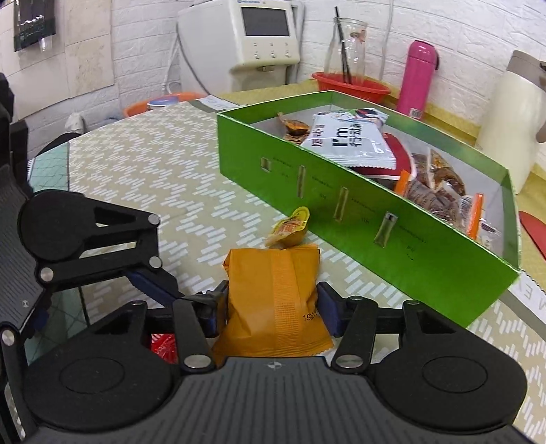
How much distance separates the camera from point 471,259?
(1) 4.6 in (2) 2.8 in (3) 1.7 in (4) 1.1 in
1
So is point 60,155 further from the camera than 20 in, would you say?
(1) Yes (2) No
2
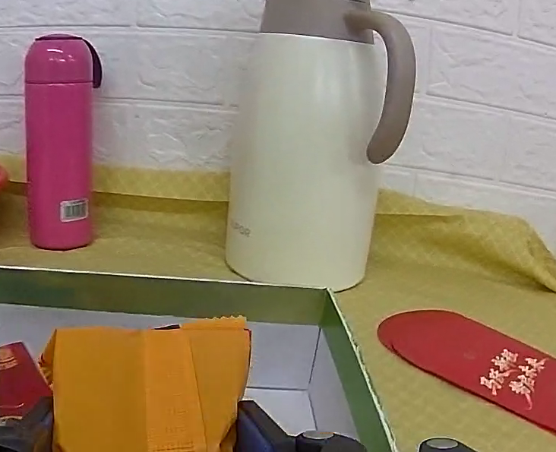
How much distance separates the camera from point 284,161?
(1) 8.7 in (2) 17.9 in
2
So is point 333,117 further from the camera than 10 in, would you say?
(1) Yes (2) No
1
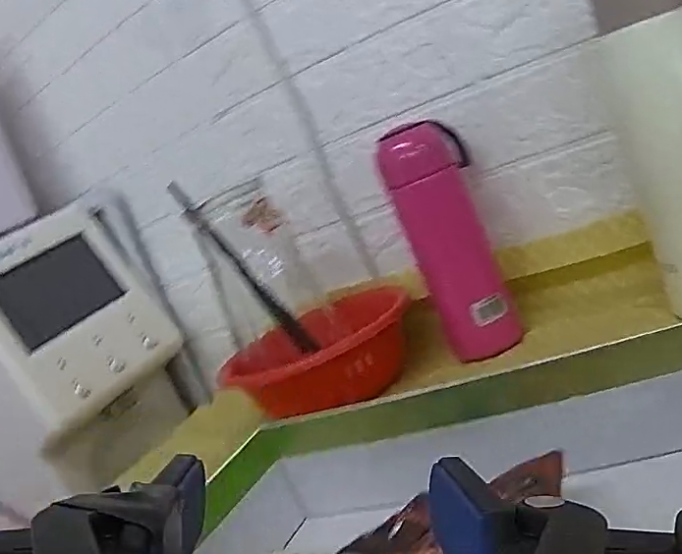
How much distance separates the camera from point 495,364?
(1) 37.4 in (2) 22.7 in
2
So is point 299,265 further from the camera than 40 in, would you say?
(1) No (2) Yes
1
